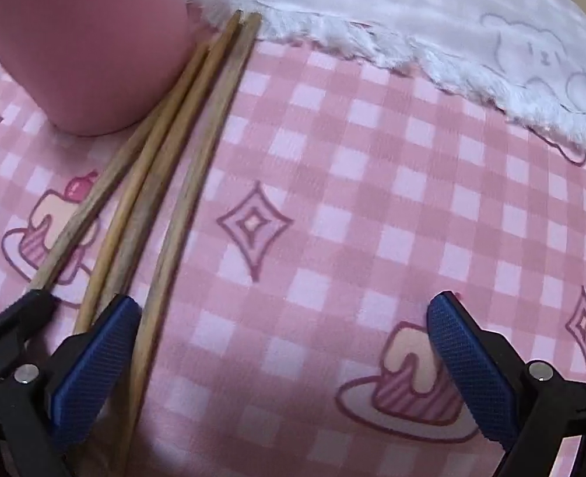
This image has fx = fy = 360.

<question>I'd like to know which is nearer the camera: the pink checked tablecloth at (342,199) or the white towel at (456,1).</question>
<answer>The pink checked tablecloth</answer>
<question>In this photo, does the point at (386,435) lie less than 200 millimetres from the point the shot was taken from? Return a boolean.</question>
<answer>True</answer>
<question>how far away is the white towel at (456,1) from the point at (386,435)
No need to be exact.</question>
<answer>Around 219 millimetres</answer>
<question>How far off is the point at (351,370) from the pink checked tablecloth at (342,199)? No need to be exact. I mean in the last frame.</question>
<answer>Around 59 millimetres</answer>
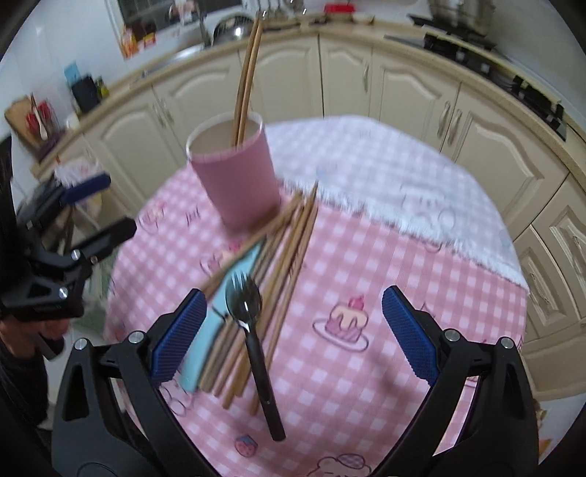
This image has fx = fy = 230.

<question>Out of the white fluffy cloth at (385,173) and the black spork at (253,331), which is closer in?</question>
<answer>The black spork</answer>
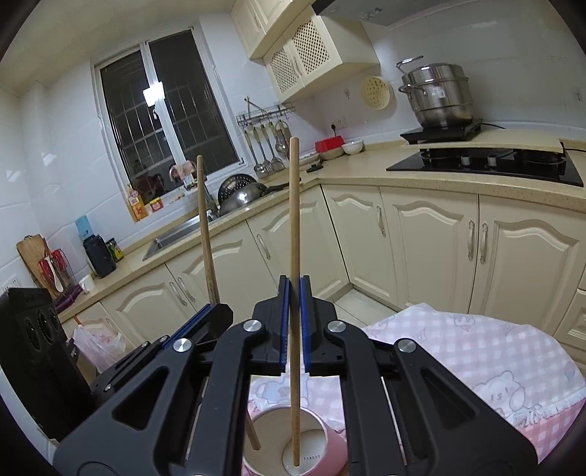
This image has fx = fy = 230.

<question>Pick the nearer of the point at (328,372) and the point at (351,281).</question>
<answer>The point at (328,372)</answer>
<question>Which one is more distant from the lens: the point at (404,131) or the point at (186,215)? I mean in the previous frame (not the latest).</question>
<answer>The point at (404,131)</answer>
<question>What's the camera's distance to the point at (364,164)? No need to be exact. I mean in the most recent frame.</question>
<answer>Around 1086 millimetres</answer>
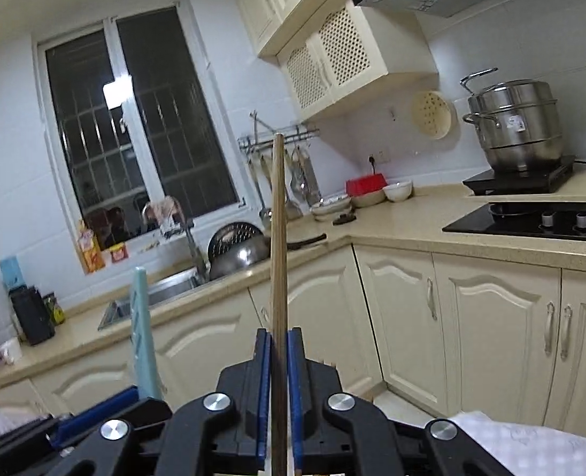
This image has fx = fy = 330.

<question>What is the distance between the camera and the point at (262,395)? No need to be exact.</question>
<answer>Around 81 millimetres</answer>
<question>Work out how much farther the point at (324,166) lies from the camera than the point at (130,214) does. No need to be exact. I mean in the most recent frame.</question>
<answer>Around 322 millimetres</answer>
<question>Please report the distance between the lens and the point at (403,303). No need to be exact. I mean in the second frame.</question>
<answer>Around 93 millimetres</answer>
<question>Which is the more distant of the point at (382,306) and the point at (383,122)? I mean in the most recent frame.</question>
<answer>The point at (383,122)</answer>
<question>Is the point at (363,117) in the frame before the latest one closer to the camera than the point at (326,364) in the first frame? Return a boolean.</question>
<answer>False</answer>
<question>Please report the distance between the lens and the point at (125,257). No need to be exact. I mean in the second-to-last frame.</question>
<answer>Around 1147 millimetres</answer>
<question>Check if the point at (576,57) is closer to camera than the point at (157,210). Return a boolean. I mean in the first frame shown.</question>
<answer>False</answer>
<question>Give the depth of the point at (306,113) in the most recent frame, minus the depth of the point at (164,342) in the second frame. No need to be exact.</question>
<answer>1613 millimetres</answer>
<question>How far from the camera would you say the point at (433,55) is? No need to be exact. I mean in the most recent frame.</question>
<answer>Around 1184 millimetres</answer>
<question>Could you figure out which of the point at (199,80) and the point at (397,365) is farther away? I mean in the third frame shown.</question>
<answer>The point at (199,80)</answer>
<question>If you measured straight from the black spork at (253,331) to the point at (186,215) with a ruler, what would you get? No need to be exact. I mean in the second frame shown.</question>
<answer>Around 190 millimetres</answer>
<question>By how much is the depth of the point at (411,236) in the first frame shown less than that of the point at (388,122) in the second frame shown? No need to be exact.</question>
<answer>716 millimetres</answer>
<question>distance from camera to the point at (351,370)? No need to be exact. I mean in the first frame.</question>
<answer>Around 111 millimetres</answer>
